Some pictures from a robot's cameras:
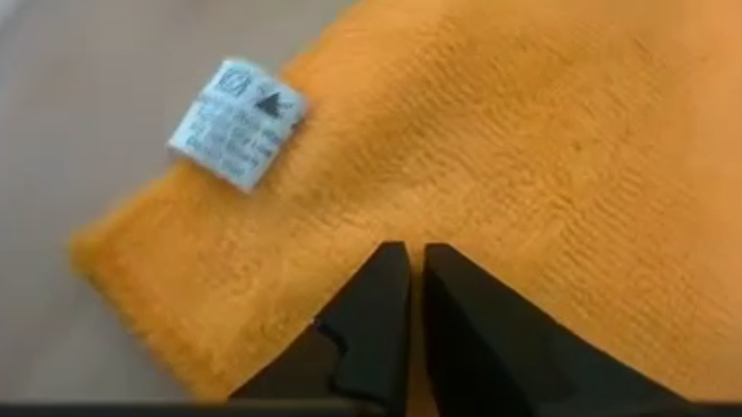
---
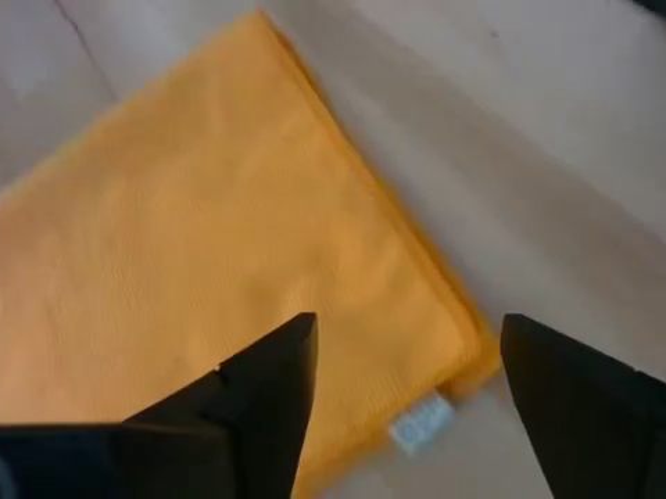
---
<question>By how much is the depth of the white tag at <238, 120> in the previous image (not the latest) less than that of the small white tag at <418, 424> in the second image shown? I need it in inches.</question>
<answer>1.6 inches</answer>
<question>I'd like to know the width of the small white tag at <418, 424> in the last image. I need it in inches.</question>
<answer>about 0.5 inches</answer>
